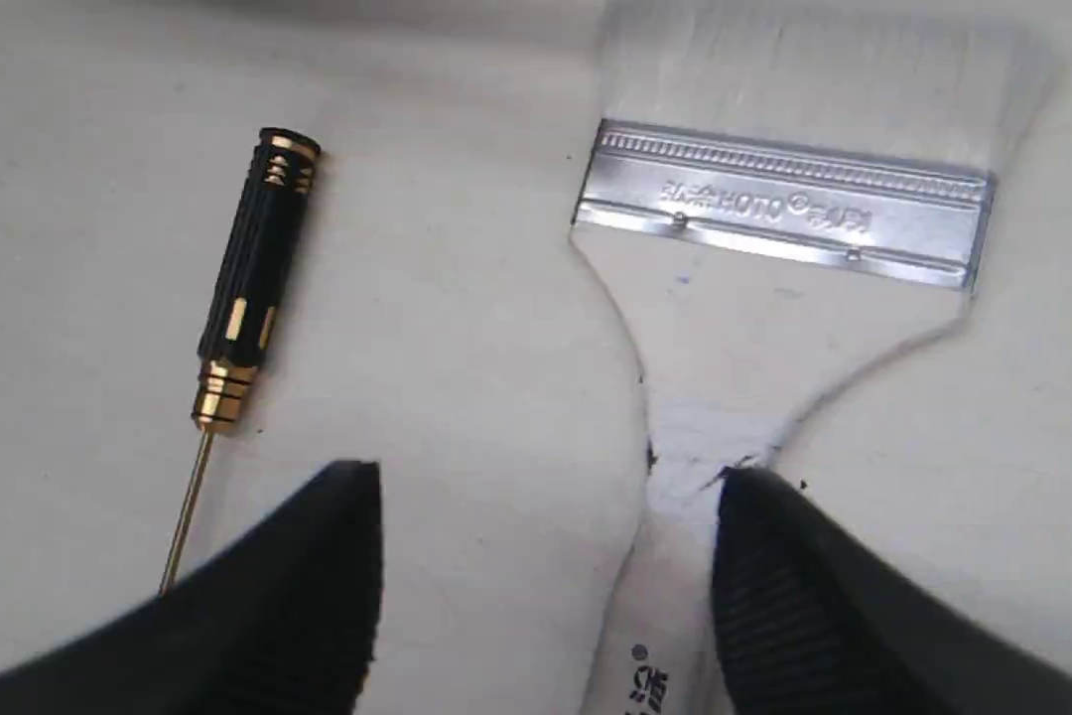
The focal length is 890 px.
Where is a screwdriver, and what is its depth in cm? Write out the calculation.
Pixel: (272, 202)
Endpoints: (199, 355), (257, 371)
Size in pixels = sqrt((257 - 199)^2 + (371 - 355)^2) = 60 px
Physical size ≈ 1.6 cm
Distance = focal length * physical size / size in pixels = 890 * 1.6 / 60 = 23.7 cm
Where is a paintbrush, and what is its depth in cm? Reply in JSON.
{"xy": [814, 125], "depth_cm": 22.1}
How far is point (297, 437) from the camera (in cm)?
24.9
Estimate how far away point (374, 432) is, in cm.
24.2
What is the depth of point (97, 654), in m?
0.070
